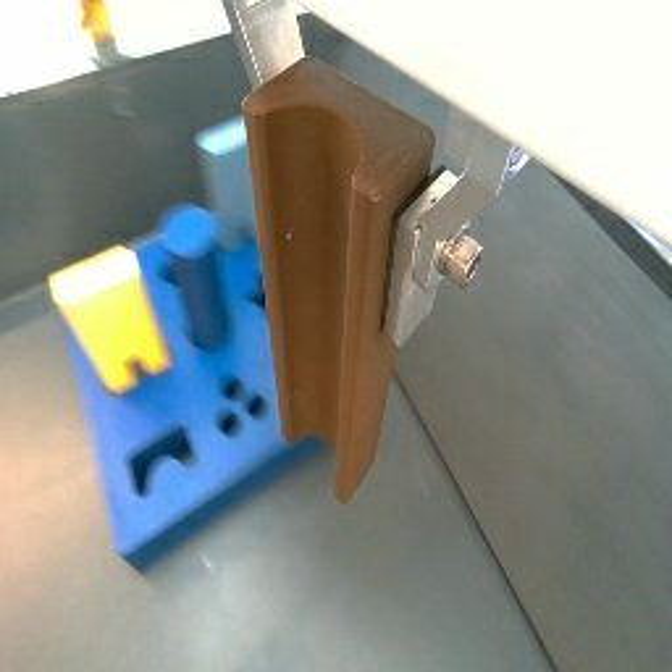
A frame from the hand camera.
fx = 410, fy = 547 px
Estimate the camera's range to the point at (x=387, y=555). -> 374 millimeters
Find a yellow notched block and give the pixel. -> (x=108, y=311)
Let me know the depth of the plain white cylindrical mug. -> no plain white cylindrical mug in this image
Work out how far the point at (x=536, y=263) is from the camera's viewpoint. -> 365 millimeters
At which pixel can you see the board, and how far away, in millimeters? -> (x=179, y=500), 333 millimeters
